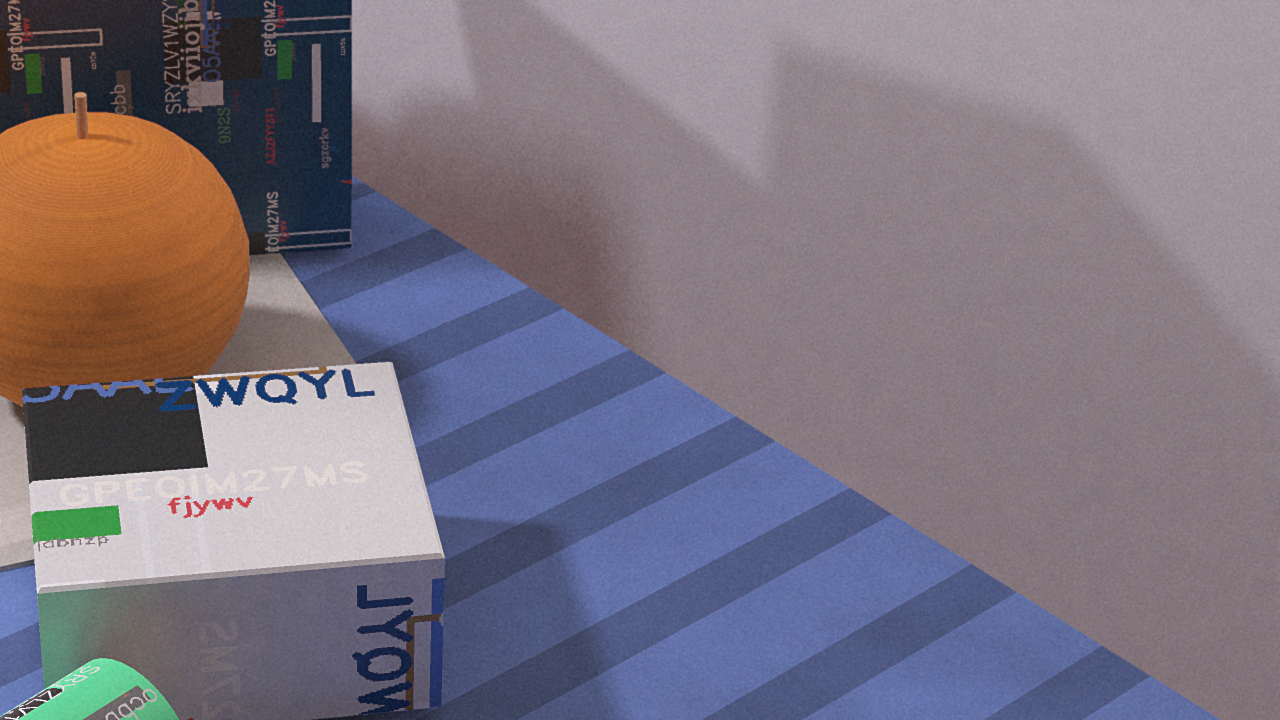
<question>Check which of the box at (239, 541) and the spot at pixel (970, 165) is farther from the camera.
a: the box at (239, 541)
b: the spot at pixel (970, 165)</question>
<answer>b: the spot at pixel (970, 165)</answer>
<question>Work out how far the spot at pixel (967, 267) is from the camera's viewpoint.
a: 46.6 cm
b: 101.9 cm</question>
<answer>b: 101.9 cm</answer>
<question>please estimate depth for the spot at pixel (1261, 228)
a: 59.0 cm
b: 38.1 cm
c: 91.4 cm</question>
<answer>c: 91.4 cm</answer>
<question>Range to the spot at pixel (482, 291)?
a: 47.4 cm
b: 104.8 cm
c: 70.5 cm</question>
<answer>c: 70.5 cm</answer>
